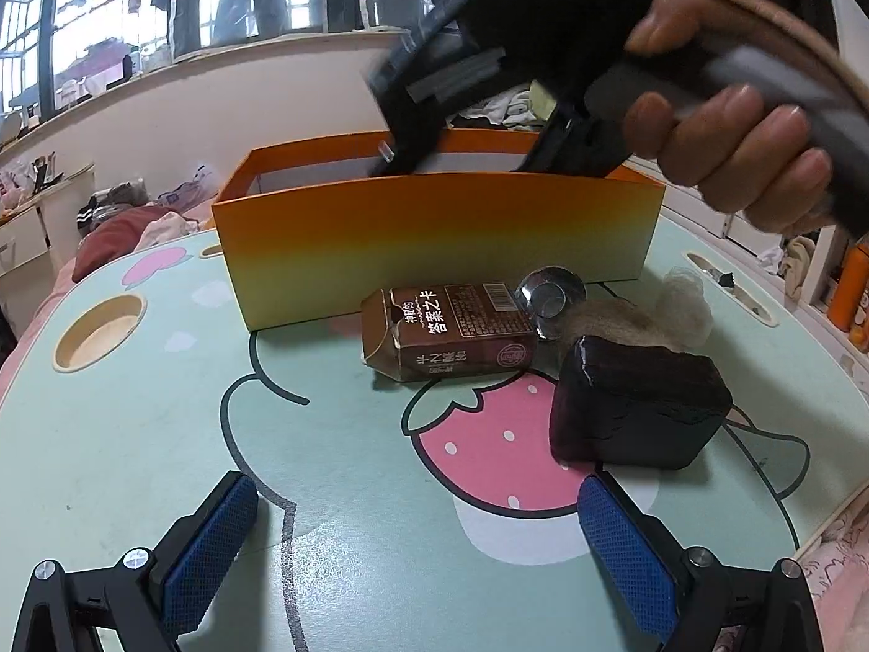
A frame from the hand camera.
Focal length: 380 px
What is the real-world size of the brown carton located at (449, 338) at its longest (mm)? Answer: 67mm
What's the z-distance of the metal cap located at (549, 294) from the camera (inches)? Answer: 6.0in
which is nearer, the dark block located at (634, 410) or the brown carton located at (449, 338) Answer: The dark block
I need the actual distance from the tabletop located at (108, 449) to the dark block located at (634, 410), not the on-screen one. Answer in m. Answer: 0.195m
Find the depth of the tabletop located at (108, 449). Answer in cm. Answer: 11.9cm
